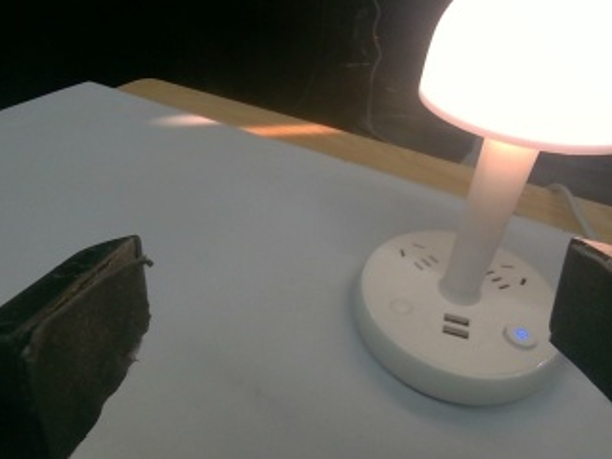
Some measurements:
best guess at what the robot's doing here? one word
Grasping
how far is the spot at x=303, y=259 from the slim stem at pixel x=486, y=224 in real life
about 13.8 cm
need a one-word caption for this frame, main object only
Lamp
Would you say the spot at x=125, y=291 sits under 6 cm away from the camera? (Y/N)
N
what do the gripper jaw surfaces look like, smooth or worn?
They look dark and worn, with rough, ragged edges.
